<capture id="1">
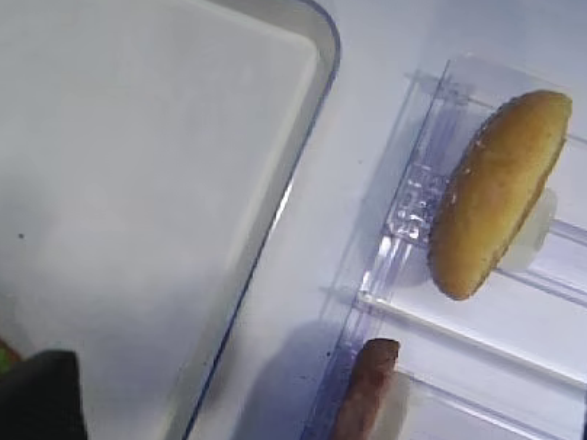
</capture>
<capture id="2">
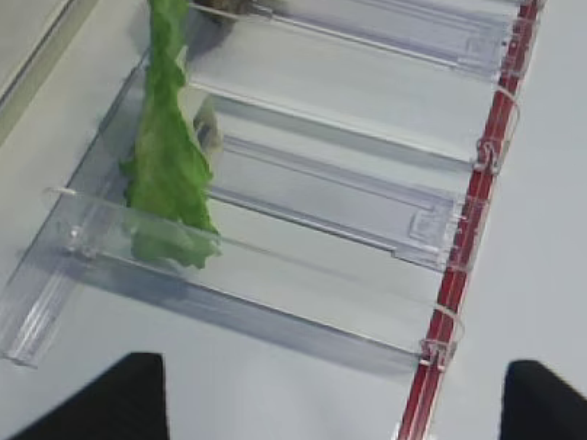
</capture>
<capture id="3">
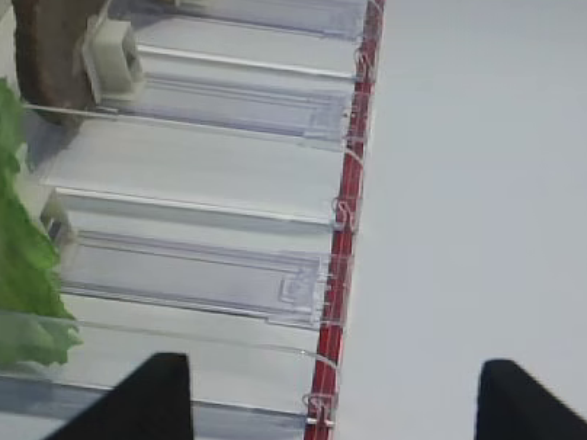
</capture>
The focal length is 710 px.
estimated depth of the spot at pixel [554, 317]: 32.9cm
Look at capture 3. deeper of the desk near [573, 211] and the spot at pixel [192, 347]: The desk near [573, 211]
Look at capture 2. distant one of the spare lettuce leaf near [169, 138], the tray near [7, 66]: The tray
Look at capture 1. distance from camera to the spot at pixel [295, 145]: 37.1cm
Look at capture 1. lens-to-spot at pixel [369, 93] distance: 37.1cm
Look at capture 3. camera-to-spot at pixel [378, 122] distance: 41.1cm
